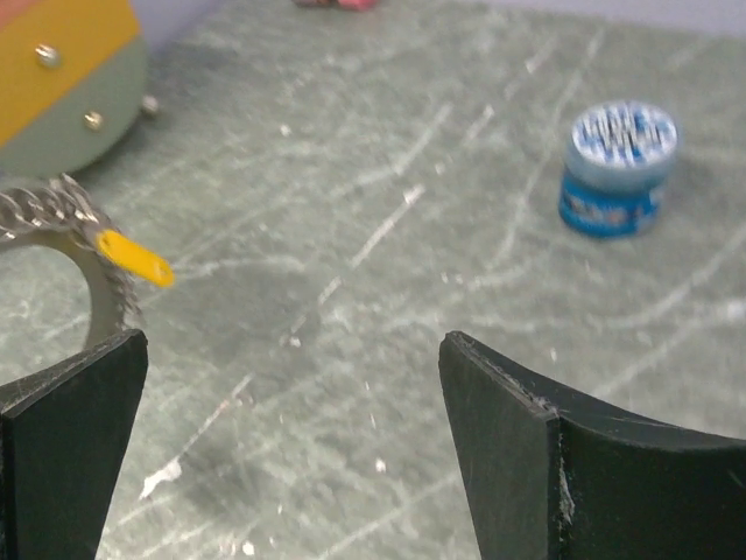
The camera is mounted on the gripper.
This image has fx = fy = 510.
Which of the round blue jar or the yellow-tagged key at [126, 253] does not have the other one to its left, from the camera's view? the yellow-tagged key
To move the round blue jar onto the spot of the yellow-tagged key at [126, 253] by the shortest path, which way does it go in the image, left or right? left
